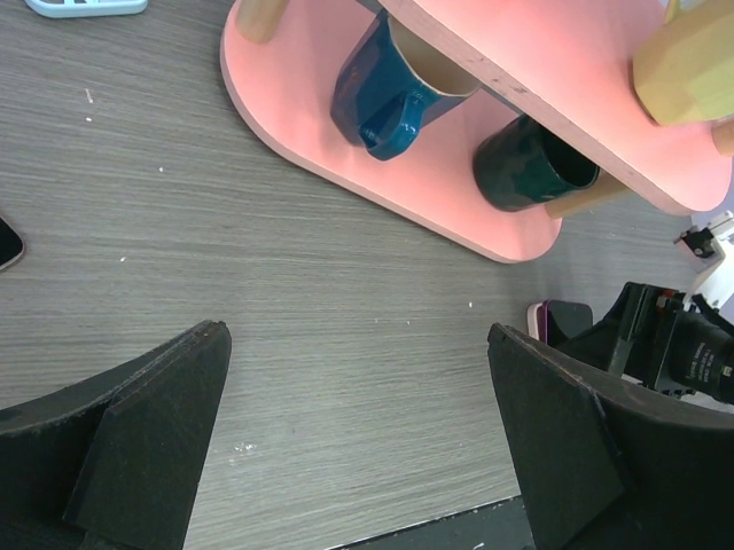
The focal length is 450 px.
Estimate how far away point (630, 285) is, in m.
0.372
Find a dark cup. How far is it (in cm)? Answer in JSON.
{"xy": [525, 166], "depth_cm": 39.6}
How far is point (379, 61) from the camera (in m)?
0.293
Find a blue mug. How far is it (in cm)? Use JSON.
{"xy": [396, 83], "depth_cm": 29.1}
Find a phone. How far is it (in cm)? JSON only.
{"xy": [556, 321], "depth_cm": 47.5}
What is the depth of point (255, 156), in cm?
36.5
